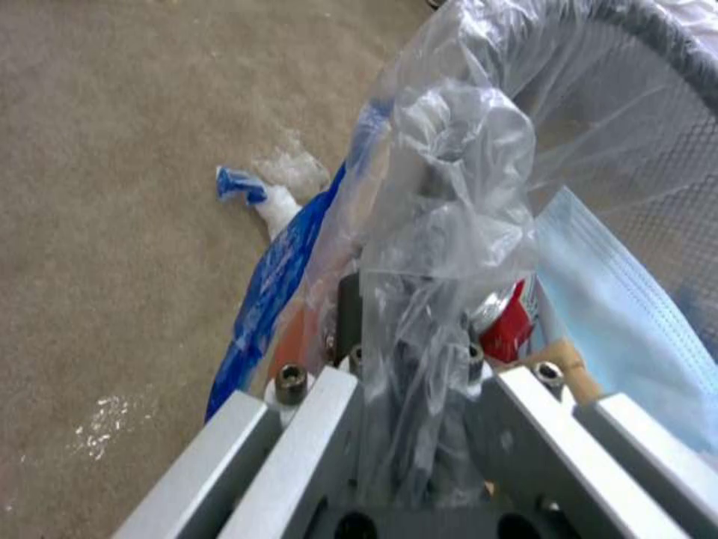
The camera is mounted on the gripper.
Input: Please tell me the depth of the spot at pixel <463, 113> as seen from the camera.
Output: About 98 mm.
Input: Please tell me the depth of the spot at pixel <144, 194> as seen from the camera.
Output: About 526 mm.
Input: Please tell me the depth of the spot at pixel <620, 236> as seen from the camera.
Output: About 180 mm.
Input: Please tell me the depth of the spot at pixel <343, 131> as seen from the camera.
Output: About 843 mm.
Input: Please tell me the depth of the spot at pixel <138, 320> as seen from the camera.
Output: About 432 mm.
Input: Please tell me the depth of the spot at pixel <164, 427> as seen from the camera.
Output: About 388 mm.
